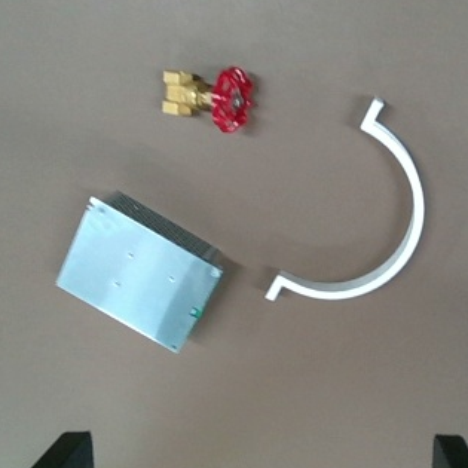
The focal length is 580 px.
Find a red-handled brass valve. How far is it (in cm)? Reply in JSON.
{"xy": [190, 95], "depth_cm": 46.9}
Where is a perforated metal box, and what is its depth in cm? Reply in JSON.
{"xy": [134, 263], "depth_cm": 51.0}
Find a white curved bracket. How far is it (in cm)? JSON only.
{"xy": [348, 288], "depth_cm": 51.2}
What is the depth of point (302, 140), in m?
0.494
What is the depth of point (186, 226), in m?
0.534
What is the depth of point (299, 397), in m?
0.577
